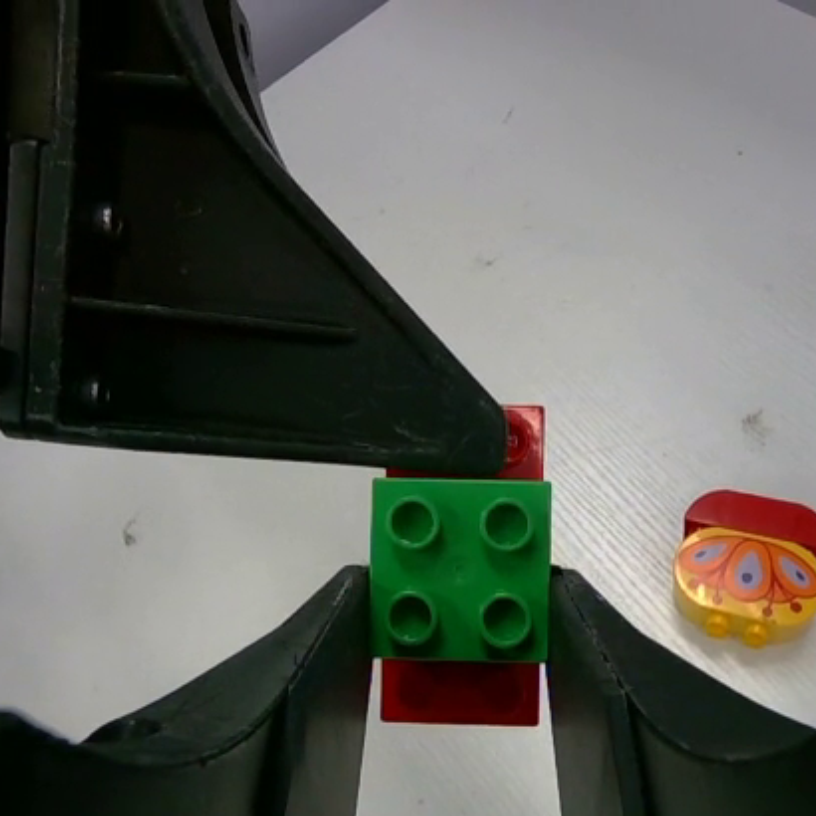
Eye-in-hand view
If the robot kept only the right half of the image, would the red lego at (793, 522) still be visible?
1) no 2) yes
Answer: 2
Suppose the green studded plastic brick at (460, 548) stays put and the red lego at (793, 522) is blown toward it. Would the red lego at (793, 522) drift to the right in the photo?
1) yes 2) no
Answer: 2
